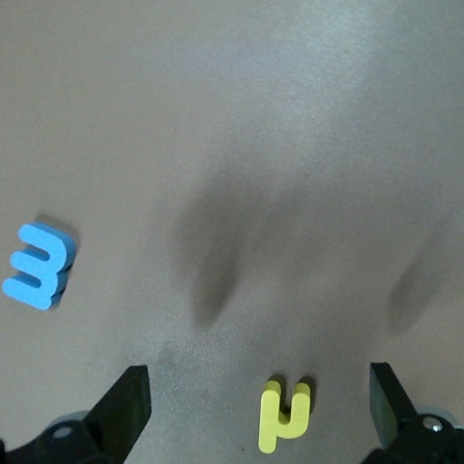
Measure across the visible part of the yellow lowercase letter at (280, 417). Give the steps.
Actual span ≈ 2.3 cm
Endpoints: (260, 415), (309, 420)
Span in pixels = √((309 − 260)² + (420 − 415)²) = 49 px
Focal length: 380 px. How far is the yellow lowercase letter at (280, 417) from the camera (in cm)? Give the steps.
Depth = focal length × actual span ÷ span in pixels = 380 × 2.3 ÷ 49 = 17.8 cm
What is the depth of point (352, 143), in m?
0.159
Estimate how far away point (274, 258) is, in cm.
17.0
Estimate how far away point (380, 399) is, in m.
0.131
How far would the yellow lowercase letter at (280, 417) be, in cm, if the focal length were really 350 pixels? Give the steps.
Depth = focal length × actual span ÷ span in pixels = 350 × 2.3 ÷ 49 = 16.4 cm
